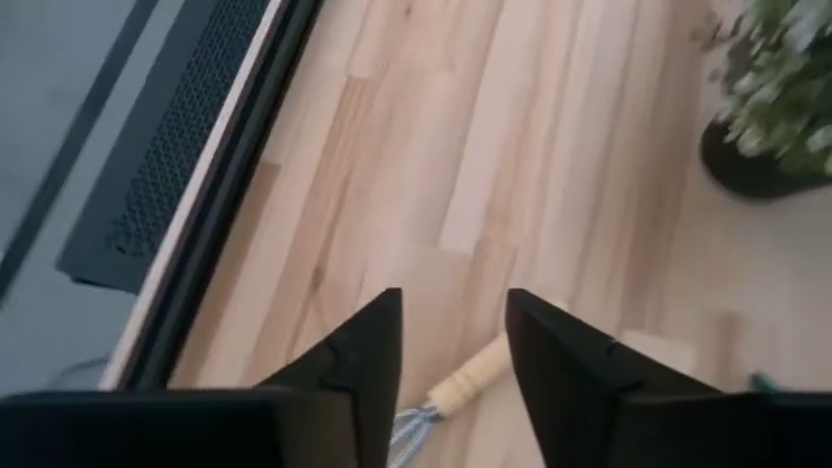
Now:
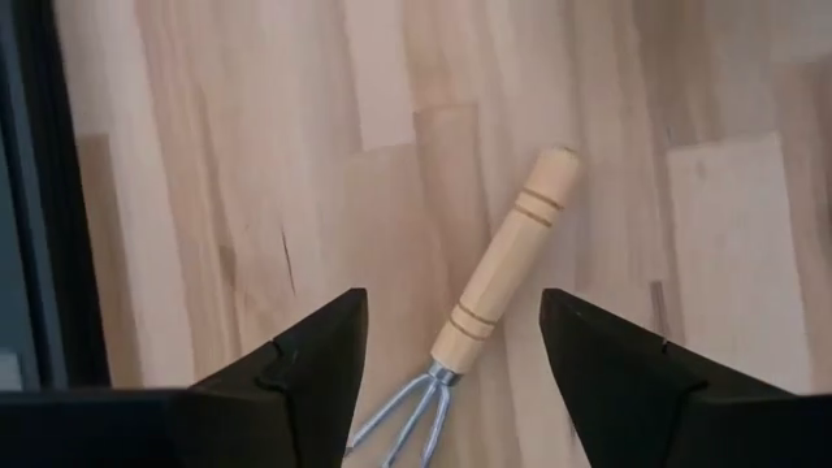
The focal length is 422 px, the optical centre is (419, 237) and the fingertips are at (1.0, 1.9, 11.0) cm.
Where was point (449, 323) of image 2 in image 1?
[449, 378]
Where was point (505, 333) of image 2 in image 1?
[480, 403]
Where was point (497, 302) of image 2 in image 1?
[486, 377]
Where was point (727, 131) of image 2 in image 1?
[665, 333]
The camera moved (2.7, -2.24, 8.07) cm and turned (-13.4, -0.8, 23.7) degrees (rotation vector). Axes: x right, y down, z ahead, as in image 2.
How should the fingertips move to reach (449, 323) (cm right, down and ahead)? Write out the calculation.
In image 1: (449, 378)
Lens distortion: small
Without the rotation = (449, 378) rotated by (13.4, 0.8, -23.7) degrees = (486, 254)
Shift in y = 254 - 323 = -69 px
Pixels from centre = 254 - 237 = 17 px
Depth = (focal length * move down - pixels from centre * move ahead) / shift = (422 * (-2.24) - 17 * 8.07) / (-69) = (-945.28 - 137.19) / (-69) = -1082.47 / (-69) = 15.7 cm
Right of the camera = (x - centre x) * depth / focal length = (449 - 419) * 15.7 / 422 = 1.1 cm
Down from the camera = (y - centre y) * depth / focal length = (323 - 237) * 15.7 / 422 = 3.2 cm
Offset = (right, down, depth) - fingertips = (1.1, 3.2, 15.7) - (1.0, 1.9, 11.0) = (0.1, 1.3, 4.7) cm
If I closed now, would that point be between the fingertips? no
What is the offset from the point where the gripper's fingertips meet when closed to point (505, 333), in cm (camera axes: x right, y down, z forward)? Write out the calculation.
In image 1: (480, 403)
Lens distortion: small
Without the rotation = (480, 403) rotated by (13.4, 0.8, -23.7) degrees = (522, 263)
Shift in y = 263 - 333 = -70 px
Pixels from centre = 263 - 237 = 26 px
Depth = (focal length * move down - pixels from centre * move ahead) / shift = (422 * (-2.24) - 26 * 8.07) / (-70) = (-945.28 - 209.82) / (-70) = -1155.1 / (-70) = 16.5 cm
Right of the camera = (x - centre x) * depth / focal length = (505 - 419) * 16.5 / 422 = 3.4 cm
Down from the camera = (y - centre y) * depth / focal length = (333 - 237) * 16.5 / 422 = 3.8 cm
Offset = (right, down, depth) - fingertips = (3.4, 3.8, 16.5) - (1.0, 1.9, 11.0) = (2.4, 1.9, 5.5) cm
If I closed now, would that point be between the fingertips? no
